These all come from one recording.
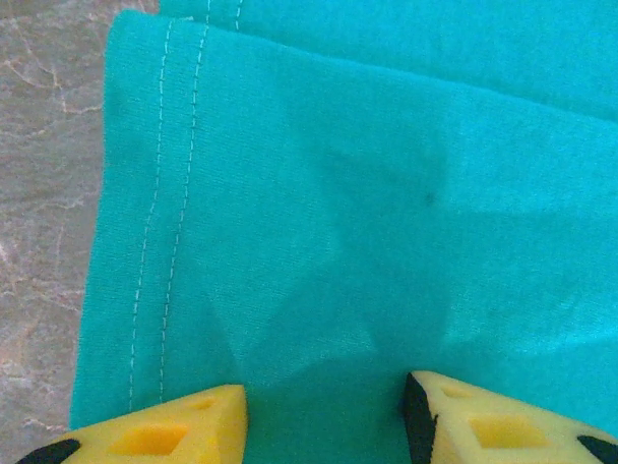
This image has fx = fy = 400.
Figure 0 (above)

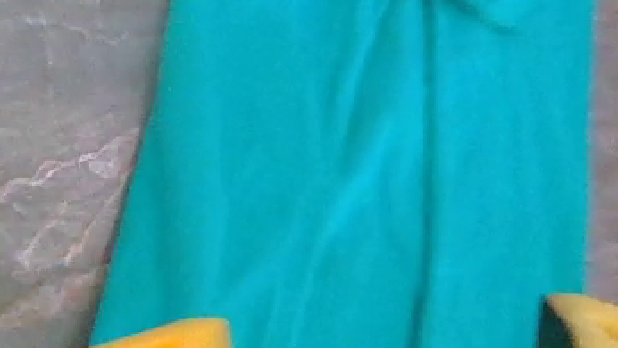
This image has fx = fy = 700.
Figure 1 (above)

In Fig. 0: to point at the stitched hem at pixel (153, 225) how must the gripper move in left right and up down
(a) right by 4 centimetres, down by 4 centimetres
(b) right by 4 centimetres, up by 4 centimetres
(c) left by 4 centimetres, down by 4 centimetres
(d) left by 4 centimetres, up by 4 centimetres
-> d
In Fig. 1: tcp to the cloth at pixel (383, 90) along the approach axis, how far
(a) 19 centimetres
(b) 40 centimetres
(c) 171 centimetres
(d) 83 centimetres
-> a
